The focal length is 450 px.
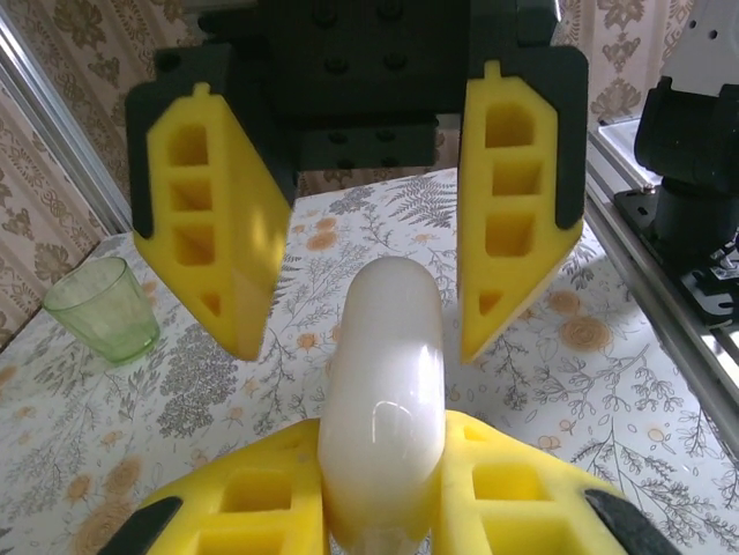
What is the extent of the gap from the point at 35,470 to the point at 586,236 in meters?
0.564

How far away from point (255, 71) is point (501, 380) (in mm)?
296

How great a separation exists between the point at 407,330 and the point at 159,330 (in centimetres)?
49.0

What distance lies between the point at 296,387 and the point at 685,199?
1.206 feet

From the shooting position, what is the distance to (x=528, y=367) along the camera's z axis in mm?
356

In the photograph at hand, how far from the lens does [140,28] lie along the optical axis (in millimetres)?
605

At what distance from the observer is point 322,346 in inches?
16.87

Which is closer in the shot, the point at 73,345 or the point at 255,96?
the point at 255,96

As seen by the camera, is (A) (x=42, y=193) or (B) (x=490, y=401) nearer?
(B) (x=490, y=401)

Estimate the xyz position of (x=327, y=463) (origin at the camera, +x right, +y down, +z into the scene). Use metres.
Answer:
(-0.007, 0.028, 0.069)

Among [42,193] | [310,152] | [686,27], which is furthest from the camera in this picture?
[42,193]

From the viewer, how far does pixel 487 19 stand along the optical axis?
0.099m

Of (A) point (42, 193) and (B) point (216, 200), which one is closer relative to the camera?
(B) point (216, 200)

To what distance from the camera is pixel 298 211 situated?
2.159ft

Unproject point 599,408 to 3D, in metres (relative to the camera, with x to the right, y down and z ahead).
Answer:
(0.160, 0.092, 0.315)

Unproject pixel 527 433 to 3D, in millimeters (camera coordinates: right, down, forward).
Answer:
(108, 108, 314)

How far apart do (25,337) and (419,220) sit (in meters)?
0.518

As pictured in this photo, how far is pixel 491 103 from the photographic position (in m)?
0.098

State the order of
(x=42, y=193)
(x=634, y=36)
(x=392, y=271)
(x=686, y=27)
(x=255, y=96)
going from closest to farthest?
(x=392, y=271), (x=255, y=96), (x=686, y=27), (x=634, y=36), (x=42, y=193)

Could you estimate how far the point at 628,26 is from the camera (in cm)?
57.5

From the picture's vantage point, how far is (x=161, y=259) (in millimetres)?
107

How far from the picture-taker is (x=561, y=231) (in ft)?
0.317

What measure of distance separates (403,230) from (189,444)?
0.328 meters
